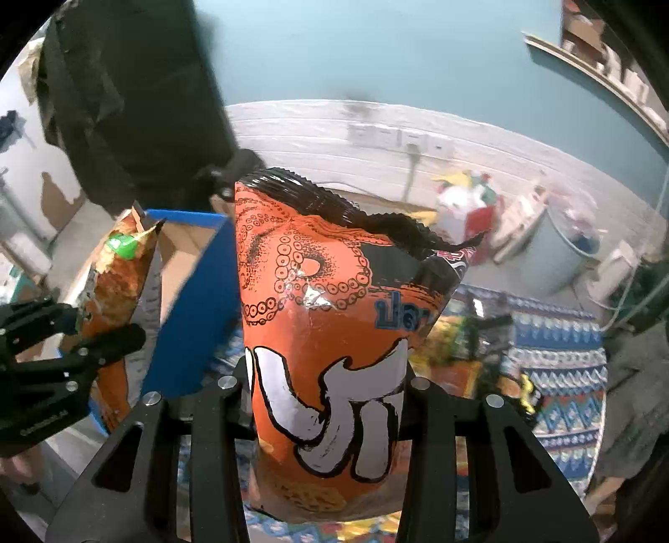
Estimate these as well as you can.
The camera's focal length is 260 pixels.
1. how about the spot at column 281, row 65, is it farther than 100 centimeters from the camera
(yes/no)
No.
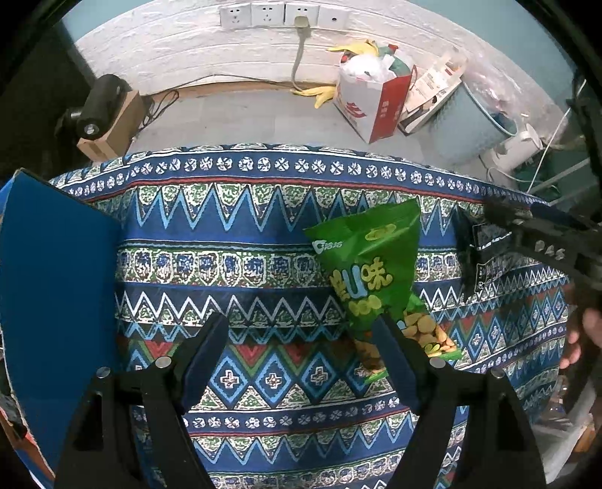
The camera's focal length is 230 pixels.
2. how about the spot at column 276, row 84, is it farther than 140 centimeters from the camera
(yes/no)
No.
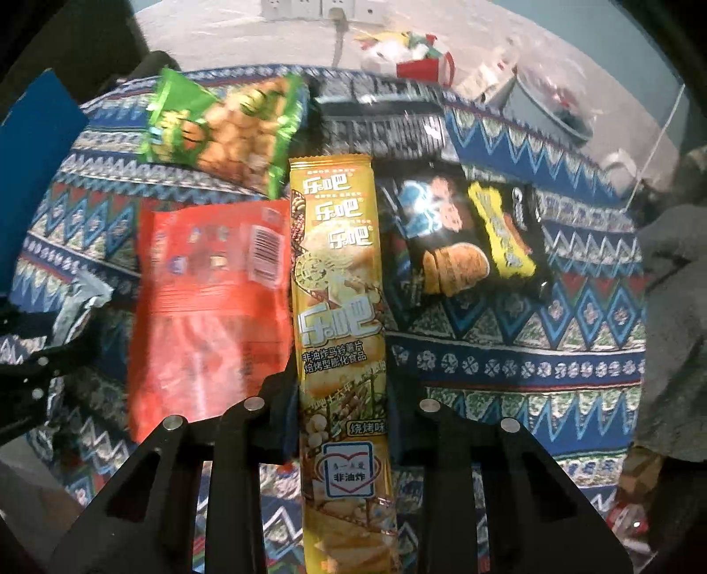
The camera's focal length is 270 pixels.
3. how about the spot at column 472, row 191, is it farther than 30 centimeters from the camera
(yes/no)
No.
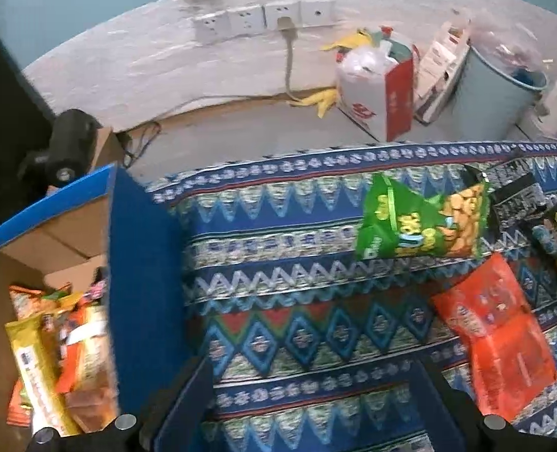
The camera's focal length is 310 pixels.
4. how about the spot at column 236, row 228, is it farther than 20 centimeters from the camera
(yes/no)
Yes.
